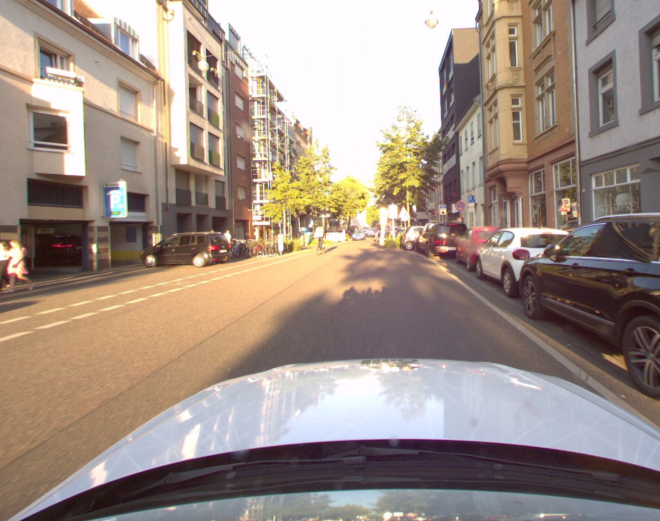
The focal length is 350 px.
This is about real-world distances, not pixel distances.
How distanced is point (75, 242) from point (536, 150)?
2301 cm

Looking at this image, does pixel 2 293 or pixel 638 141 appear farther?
pixel 2 293

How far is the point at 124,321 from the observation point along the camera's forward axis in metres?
7.28

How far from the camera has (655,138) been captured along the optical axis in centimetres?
742

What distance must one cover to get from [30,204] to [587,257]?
18.1 meters

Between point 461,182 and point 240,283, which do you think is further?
point 461,182

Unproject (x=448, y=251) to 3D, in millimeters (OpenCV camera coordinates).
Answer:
(5346, -398, 15156)

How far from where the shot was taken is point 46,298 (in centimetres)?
1140

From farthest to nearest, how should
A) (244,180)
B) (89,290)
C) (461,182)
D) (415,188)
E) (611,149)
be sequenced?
(244,180) > (461,182) > (415,188) > (89,290) > (611,149)

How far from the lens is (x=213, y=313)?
7284mm

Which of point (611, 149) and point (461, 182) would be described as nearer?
point (611, 149)

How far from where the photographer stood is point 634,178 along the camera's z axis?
8.56 meters

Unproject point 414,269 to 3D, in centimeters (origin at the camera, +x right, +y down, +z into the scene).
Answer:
(304, 33, 1215)

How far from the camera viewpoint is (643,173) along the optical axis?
8.04 meters

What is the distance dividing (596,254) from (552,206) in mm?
11778

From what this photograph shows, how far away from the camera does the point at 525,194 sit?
15.8 meters

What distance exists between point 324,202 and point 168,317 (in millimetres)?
31273

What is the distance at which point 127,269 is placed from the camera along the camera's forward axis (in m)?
18.7

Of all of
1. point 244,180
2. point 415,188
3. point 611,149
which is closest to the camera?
point 611,149

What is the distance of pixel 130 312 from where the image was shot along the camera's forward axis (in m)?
8.17

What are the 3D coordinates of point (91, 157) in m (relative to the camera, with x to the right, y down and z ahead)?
(-10.44, -4.63, 17.28)

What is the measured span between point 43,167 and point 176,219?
8.86 metres

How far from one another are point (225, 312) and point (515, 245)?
6.03 m
